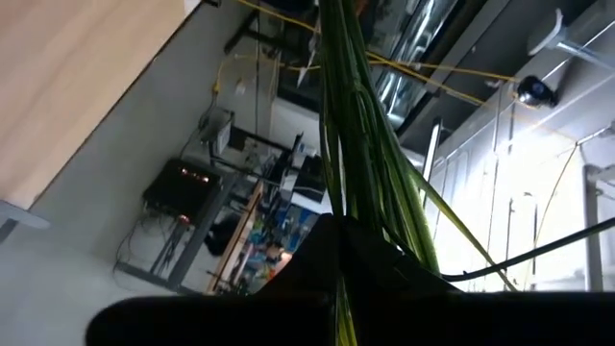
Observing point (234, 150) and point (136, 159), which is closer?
point (136, 159)

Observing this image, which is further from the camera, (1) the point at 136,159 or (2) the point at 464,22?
(2) the point at 464,22

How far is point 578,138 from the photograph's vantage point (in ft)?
7.847

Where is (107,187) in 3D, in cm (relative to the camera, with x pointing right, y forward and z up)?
(-141.3, 210.6, -9.9)

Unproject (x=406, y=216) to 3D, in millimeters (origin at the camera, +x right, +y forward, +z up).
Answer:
(31, 103, -14)

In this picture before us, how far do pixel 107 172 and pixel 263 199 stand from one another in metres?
1.578

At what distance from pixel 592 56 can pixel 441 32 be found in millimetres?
1702

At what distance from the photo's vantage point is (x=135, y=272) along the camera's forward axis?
2.617 meters

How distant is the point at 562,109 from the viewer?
8.773ft

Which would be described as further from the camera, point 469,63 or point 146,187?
point 469,63

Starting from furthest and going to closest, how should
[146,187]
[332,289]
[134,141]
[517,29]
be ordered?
1. [517,29]
2. [146,187]
3. [134,141]
4. [332,289]

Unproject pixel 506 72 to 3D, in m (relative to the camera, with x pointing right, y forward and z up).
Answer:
(2.251, 3.593, 1.177)

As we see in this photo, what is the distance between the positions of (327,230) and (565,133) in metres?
3.233

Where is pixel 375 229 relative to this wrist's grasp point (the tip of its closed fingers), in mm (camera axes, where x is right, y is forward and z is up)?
(9, -9, 1)

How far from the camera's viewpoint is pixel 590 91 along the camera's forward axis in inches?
97.91

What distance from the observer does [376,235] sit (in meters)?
0.087

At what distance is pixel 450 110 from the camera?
4296mm

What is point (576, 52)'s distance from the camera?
2.132 meters

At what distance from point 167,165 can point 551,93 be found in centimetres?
360.5

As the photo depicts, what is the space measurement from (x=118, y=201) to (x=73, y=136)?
7.445 feet

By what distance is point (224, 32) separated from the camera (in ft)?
9.287

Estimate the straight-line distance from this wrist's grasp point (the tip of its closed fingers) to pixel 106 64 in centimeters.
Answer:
39.3

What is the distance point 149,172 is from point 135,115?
1.941ft

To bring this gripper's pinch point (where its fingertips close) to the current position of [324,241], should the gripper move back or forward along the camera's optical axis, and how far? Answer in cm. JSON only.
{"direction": "back", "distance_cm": 2.7}

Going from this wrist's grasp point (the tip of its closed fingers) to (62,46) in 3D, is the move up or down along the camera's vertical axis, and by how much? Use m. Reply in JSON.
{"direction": "up", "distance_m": 0.144}

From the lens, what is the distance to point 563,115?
2.634m

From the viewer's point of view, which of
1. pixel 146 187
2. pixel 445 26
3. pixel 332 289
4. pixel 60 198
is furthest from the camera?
pixel 445 26
